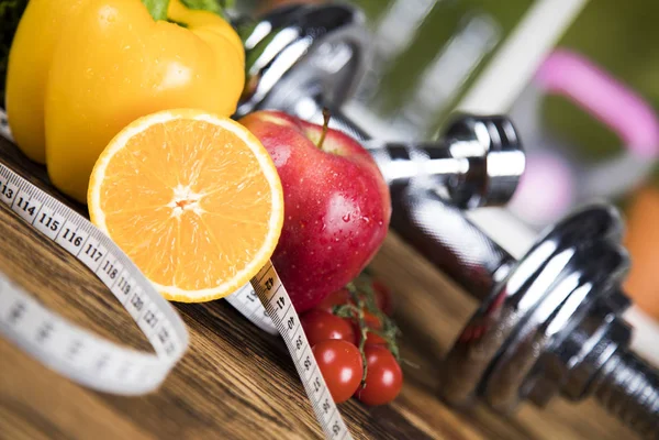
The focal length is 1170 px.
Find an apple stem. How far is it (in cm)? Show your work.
Pixel: (324, 127)
Edges: (321, 147), (327, 108)
Size in the image = √((327 - 321)² + (147 - 108)²) = 39 px
Actual size ≈ 1.7 cm
Distance from the camera = focal length × actual size / size in the image = 1170 × 1.7 / 39 = 51.0 cm
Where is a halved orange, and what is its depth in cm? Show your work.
Pixel: (189, 201)
Edges: (116, 135), (259, 267)
Size in the image = √((259 - 116)² + (267 - 135)²) = 195 px
Actual size ≈ 7.6 cm
Distance from the camera = focal length × actual size / size in the image = 1170 × 7.6 / 195 = 45.6 cm
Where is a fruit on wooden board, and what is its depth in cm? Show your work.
Pixel: (323, 206)
Edges: (305, 122), (338, 287)
Size in the image = √((338 - 305)² + (287 - 122)²) = 168 px
Actual size ≈ 7.1 cm
Distance from the camera = focal length × actual size / size in the image = 1170 × 7.1 / 168 = 49.4 cm
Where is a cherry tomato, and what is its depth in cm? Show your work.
Pixel: (339, 367)
Edges: (330, 340), (349, 397)
Size in the image = √((349 - 330)² + (397 - 340)²) = 60 px
Actual size ≈ 2.5 cm
Distance from the camera = focal length × actual size / size in the image = 1170 × 2.5 / 60 = 48.8 cm
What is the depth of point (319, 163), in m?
0.488
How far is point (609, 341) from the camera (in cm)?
54.1
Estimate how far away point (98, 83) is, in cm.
46.8
